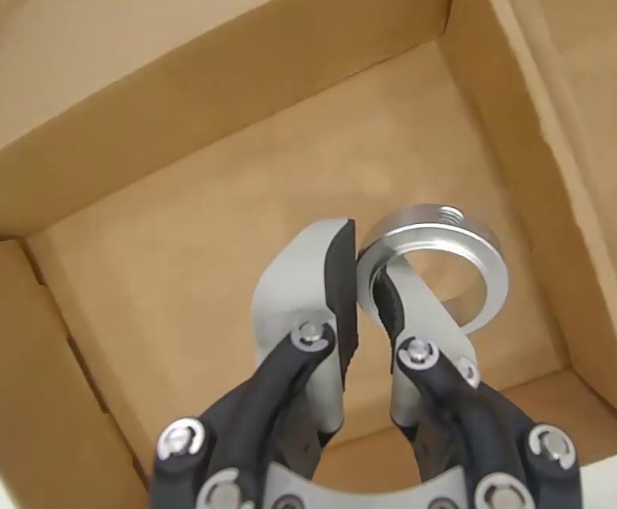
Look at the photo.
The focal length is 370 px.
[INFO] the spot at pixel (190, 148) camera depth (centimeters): 22.6
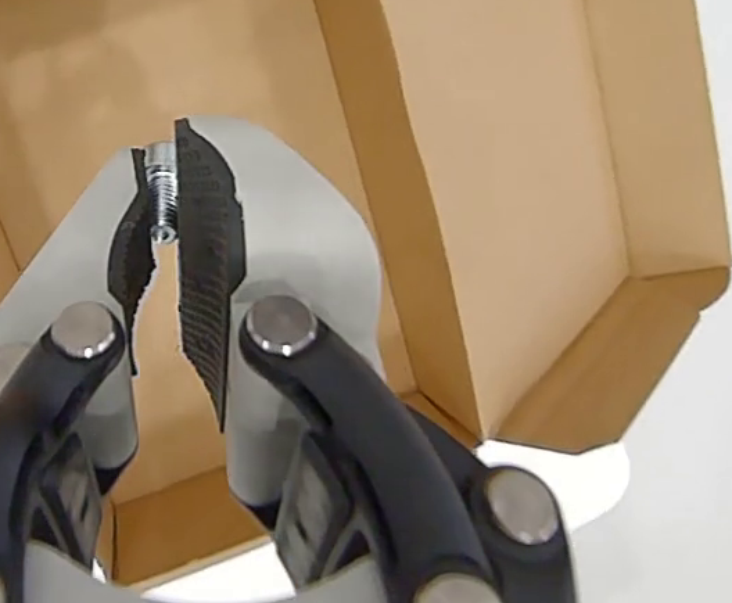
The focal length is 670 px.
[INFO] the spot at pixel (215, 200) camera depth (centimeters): 10.9
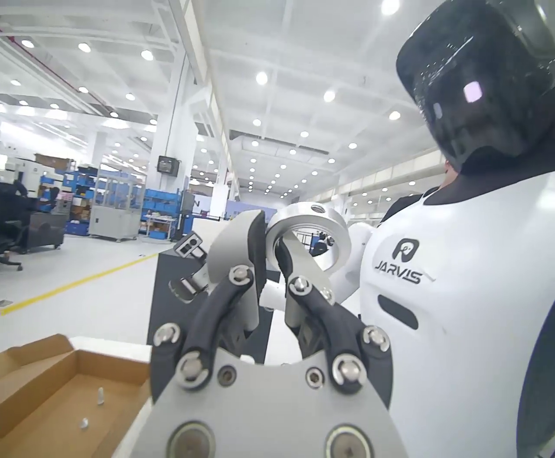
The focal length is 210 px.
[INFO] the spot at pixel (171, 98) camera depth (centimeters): 522.7
